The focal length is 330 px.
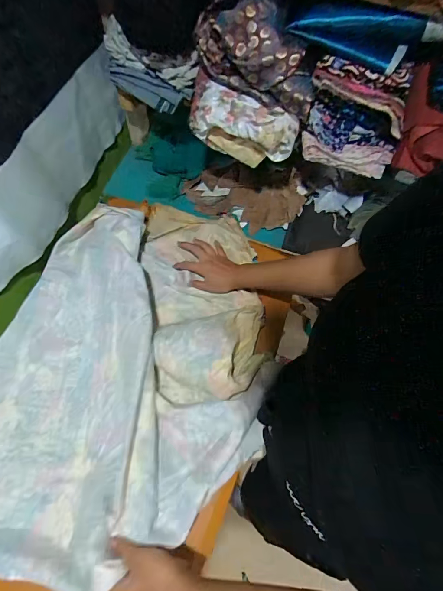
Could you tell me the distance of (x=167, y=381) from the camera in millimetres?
584

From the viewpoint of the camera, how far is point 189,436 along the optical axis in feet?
1.71

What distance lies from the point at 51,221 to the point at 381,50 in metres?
0.79

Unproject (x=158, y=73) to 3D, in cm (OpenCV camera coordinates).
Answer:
(-12.7, -45.2, 65.7)

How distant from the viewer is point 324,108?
60.6 centimetres

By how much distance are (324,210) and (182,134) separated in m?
0.45

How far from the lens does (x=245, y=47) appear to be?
1.745 feet

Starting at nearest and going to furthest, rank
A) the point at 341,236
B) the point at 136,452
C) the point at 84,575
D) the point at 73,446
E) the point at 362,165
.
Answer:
1. the point at 84,575
2. the point at 136,452
3. the point at 73,446
4. the point at 362,165
5. the point at 341,236

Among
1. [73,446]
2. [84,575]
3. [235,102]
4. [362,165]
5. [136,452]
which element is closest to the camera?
[84,575]

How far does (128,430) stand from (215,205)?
614mm

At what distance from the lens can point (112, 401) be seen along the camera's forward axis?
1.819ft

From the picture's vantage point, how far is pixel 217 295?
0.66m

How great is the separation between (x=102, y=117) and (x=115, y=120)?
5.7 centimetres

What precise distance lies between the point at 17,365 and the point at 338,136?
0.74 meters

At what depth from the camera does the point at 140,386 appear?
1.677ft

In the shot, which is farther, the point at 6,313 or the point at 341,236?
the point at 341,236

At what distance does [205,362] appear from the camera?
0.53 m

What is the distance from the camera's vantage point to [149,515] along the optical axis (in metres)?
0.45

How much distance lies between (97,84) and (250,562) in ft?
4.85

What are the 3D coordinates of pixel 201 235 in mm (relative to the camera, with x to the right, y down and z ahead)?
(-43, -132, 713)

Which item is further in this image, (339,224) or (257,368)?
(339,224)

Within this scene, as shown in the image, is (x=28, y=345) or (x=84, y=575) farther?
(x=28, y=345)

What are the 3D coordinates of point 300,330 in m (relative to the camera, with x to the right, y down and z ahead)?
(0.339, 0.151, 1.439)
